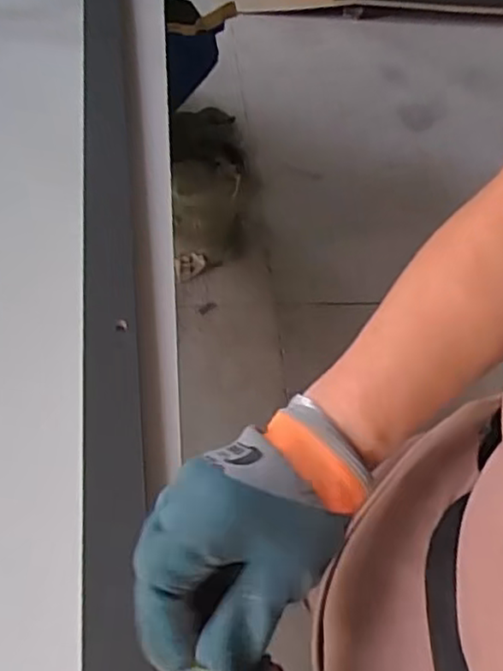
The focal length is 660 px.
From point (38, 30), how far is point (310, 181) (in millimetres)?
1047

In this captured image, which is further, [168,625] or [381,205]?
[381,205]

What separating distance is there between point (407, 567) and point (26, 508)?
60.7 cm

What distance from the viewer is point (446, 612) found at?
33.3 cm

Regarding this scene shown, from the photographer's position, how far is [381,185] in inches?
79.03

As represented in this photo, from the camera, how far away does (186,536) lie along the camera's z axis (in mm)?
308

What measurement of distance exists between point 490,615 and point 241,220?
134.8 cm

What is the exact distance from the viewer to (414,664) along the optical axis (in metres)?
0.34

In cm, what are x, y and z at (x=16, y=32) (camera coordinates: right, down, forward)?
(-29.0, -37.3, 78.5)

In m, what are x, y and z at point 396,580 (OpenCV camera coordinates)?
(0.076, 0.128, 0.363)

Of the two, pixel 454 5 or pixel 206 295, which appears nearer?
pixel 206 295

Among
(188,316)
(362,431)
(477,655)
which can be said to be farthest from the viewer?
(188,316)

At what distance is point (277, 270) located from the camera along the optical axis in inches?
64.07

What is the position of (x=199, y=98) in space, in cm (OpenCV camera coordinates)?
(-13.9, -63.8, 174.7)

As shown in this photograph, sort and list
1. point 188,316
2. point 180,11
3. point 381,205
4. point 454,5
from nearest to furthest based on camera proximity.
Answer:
point 180,11 < point 188,316 < point 381,205 < point 454,5

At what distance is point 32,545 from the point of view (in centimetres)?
81.5

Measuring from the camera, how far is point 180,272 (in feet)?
5.30

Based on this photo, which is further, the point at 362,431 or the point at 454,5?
the point at 454,5

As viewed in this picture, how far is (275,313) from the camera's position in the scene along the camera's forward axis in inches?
62.52

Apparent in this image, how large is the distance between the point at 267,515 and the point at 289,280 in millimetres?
1334

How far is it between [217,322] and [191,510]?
4.001 ft

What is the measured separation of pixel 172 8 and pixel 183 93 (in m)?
0.19

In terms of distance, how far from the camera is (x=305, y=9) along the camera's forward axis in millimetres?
2263
